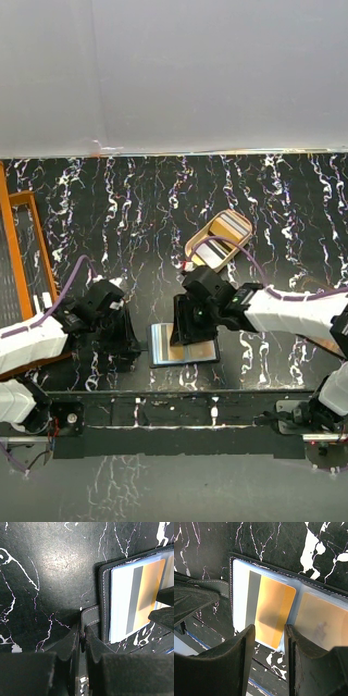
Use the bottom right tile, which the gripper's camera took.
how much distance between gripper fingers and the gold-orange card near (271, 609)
1.8 centimeters
